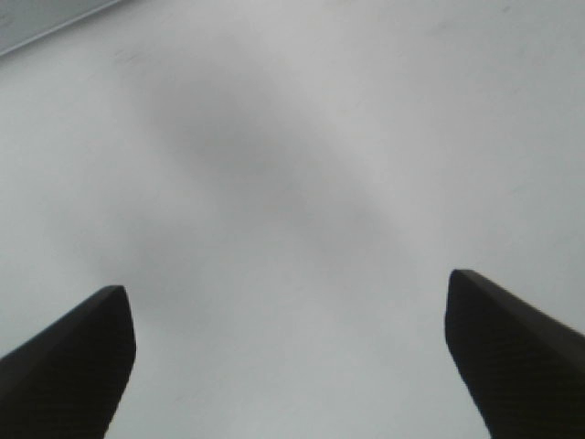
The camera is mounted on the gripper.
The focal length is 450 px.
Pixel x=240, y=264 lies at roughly 0.246 meters from the camera.
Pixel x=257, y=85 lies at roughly 0.257 meters from the camera.
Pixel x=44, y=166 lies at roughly 0.228 meters from the camera.
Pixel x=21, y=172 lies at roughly 0.225 meters from the camera.
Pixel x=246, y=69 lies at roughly 0.257 meters from the camera.
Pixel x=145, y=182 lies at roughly 0.238 meters from the camera.
